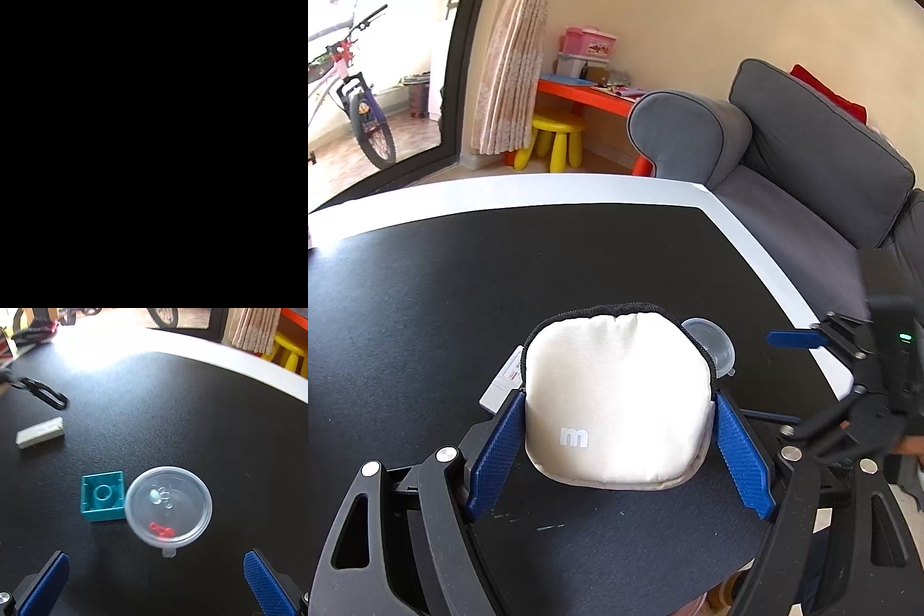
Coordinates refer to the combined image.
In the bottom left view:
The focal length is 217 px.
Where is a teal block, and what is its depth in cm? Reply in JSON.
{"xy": [103, 501], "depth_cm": 15.2}
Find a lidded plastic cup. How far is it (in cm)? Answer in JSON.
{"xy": [168, 511], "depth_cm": 14.7}
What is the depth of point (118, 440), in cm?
20.7
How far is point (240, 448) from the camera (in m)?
0.202
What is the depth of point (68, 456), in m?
0.200
